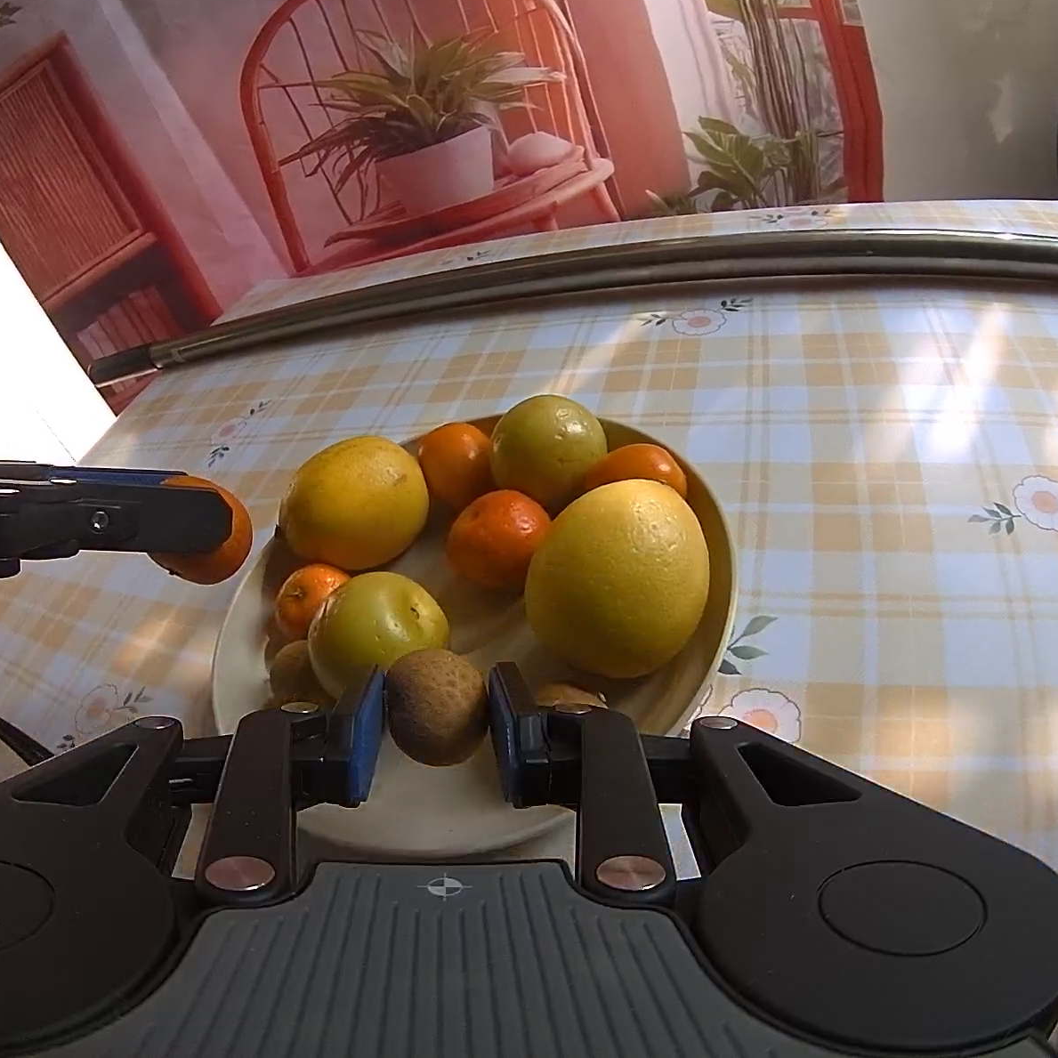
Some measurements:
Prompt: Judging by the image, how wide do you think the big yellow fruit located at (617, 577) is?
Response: About 2 in.

